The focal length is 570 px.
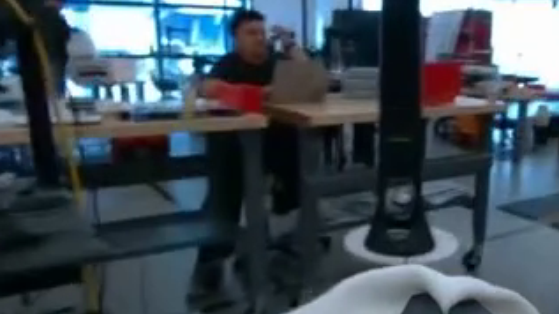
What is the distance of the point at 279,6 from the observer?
5459 millimetres

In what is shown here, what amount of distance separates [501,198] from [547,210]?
366mm

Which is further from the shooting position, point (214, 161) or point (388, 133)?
point (214, 161)

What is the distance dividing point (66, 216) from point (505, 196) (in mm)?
3472

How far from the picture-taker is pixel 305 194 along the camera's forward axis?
2.507 m

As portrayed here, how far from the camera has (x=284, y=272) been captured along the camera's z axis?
2681mm

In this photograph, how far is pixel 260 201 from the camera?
2.525 metres

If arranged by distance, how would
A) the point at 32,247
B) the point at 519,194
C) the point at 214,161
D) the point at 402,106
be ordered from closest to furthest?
1. the point at 32,247
2. the point at 402,106
3. the point at 214,161
4. the point at 519,194

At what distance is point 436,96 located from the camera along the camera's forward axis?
260.5 cm

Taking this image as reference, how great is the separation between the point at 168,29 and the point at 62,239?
176.53 inches

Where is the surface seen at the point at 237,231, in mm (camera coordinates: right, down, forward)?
(-184, 347, 2681)

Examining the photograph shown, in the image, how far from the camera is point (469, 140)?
3.061 m

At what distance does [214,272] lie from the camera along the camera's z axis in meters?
2.813

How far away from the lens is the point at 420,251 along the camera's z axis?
1.710 meters

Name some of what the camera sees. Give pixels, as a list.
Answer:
- white garment (401, 302)

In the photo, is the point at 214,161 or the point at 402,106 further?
the point at 214,161

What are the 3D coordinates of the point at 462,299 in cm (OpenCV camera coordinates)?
(3.1, 2.4, 9.3)

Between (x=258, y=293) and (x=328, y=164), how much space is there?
64.9 cm
